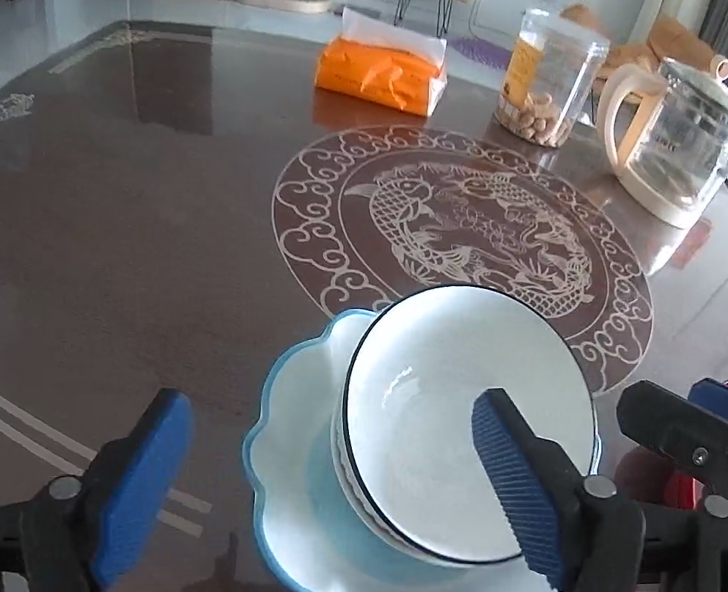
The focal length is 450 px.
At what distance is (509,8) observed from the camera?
224.8 centimetres

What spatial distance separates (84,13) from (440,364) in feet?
10.712

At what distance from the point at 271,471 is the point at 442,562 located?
0.082 meters

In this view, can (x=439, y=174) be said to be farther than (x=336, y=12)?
No

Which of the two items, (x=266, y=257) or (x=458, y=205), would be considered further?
(x=458, y=205)

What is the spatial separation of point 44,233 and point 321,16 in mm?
2514

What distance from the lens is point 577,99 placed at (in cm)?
47.8

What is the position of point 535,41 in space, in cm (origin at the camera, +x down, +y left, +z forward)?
(-29.3, -20.7, 44.0)

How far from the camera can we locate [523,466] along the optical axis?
0.088m

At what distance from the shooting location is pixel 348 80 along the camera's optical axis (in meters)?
0.485

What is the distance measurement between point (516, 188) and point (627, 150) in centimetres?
19.5

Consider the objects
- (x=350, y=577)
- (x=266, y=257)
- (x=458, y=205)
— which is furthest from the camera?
(x=458, y=205)

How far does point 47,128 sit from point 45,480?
384 millimetres

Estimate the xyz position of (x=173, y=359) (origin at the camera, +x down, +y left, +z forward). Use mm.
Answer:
(39, 114, 253)

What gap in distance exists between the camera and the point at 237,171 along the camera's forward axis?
377mm

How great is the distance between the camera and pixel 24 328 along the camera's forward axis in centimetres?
23.8

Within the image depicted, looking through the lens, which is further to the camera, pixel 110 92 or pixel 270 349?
pixel 110 92

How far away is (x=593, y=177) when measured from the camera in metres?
0.503

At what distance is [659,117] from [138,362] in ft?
1.927

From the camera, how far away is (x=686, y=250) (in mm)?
452

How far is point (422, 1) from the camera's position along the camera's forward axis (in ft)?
7.614

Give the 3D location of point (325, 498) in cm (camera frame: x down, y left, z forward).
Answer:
(10.2, 1.8, 21.1)

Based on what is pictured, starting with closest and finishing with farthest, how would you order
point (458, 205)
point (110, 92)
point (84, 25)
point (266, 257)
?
point (266, 257) < point (458, 205) < point (110, 92) < point (84, 25)
